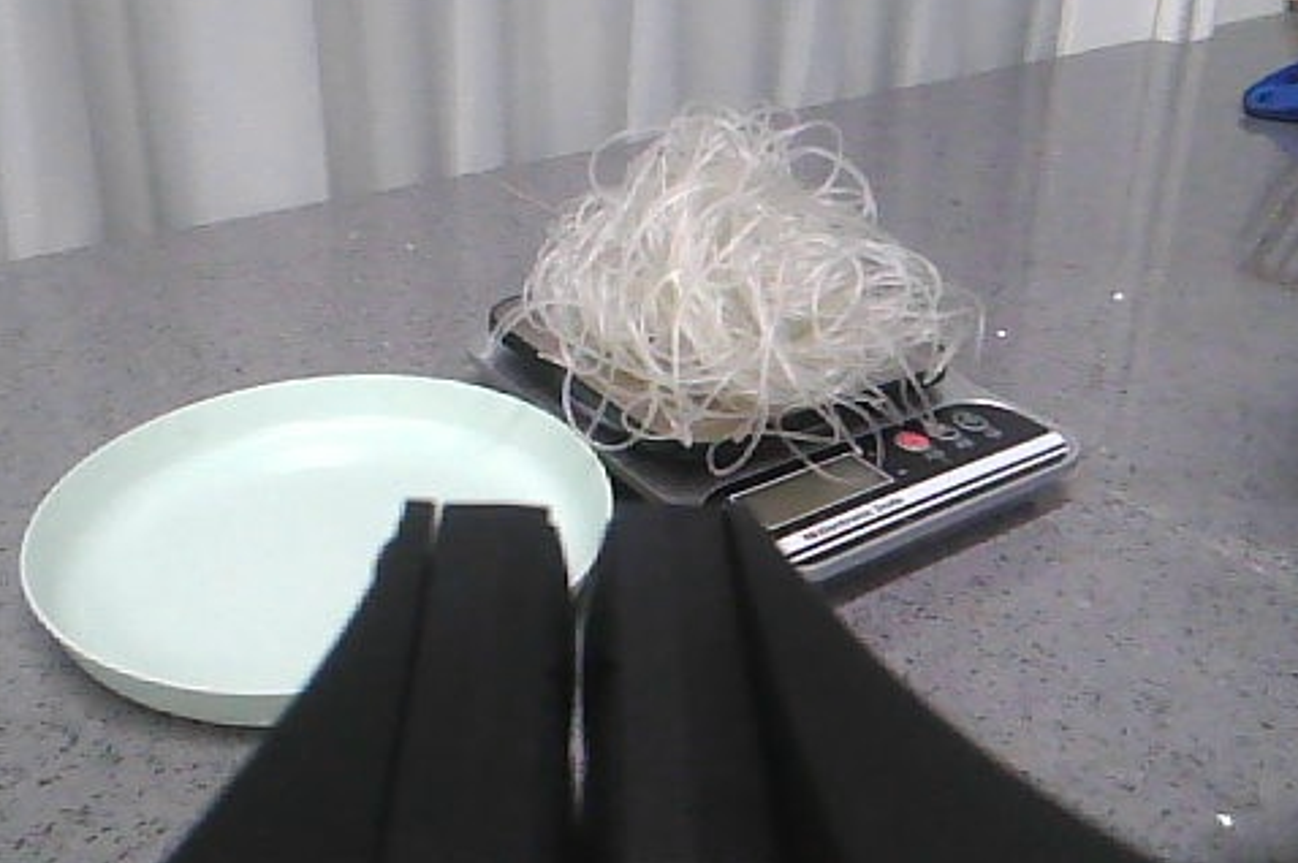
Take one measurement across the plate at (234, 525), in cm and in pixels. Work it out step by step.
True size ~ 17.9 cm
Edges: (59, 641), (554, 418)
Size in pixels = sqrt((554 - 59)**2 + (641 - 418)**2) = 543 px
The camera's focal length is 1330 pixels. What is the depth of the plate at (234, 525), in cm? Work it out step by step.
Distance = focal length * true size / size in pixels = 1330 * 17.9 / 543 = 43.8 cm
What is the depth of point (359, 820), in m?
0.07
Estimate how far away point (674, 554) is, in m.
0.11
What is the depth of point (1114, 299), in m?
0.63
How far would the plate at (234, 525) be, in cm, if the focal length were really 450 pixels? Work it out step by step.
Distance = focal length * true size / size in pixels = 450 * 17.9 / 543 = 14.8 cm
